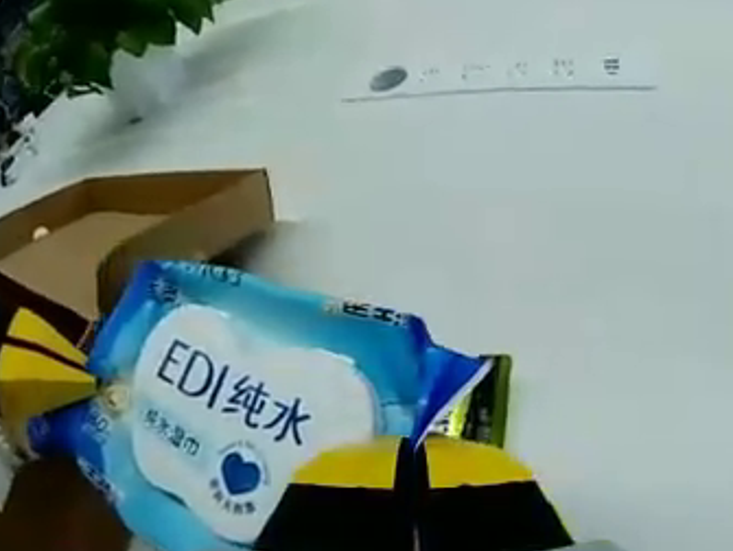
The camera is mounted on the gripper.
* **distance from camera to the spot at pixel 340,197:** 34.0cm
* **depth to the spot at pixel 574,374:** 19.6cm
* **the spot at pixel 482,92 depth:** 35.5cm
